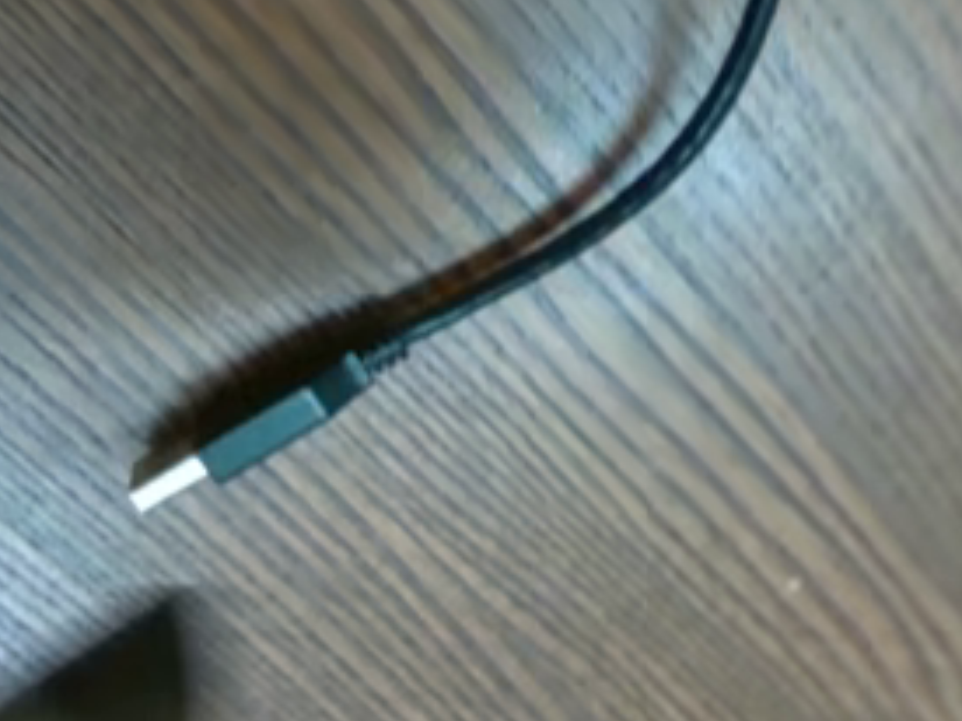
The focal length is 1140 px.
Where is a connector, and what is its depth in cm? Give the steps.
Location: (309, 404)
Edge pixels: (136, 506), (369, 371)
Size in pixels = √((369 - 136)² + (506 - 371)²) = 269 px
Physical size ≈ 4.5 cm
Depth = focal length × physical size / size in pixels = 1140 × 4.5 / 269 = 19.1 cm
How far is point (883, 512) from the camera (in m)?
0.241
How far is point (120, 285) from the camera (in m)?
0.181
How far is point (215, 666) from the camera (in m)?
0.206
